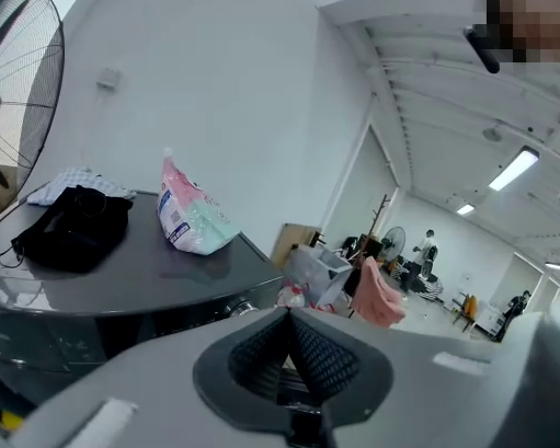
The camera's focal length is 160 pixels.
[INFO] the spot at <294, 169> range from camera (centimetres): 122.4
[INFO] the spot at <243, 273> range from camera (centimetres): 29.6
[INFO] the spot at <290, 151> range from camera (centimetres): 112.9
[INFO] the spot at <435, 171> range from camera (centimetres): 256.2
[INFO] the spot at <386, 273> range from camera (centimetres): 403.8
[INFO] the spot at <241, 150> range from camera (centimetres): 90.3
